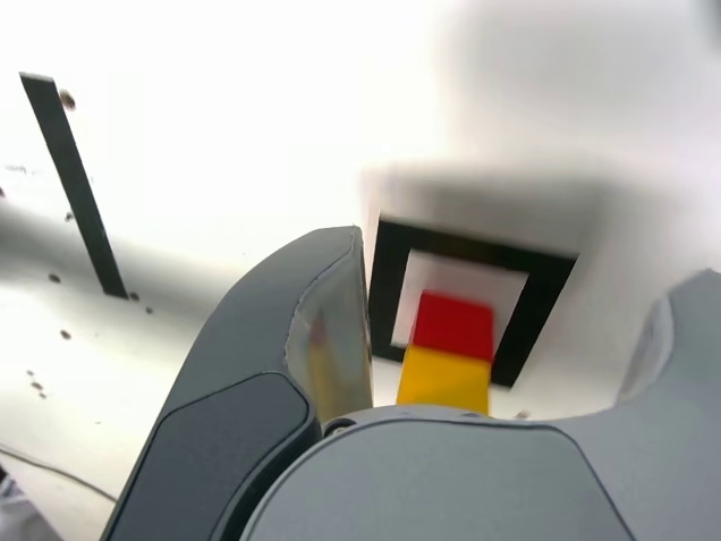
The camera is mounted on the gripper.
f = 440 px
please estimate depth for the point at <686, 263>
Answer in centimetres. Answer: Approx. 20.0cm
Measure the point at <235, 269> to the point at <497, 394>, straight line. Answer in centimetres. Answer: Approx. 18.2cm
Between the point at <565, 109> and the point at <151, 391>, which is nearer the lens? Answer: The point at <565, 109>
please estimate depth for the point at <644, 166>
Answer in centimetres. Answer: Approx. 17.9cm
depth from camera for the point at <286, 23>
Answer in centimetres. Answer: Approx. 17.8cm
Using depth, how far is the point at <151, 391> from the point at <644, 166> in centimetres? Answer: Approx. 39.0cm
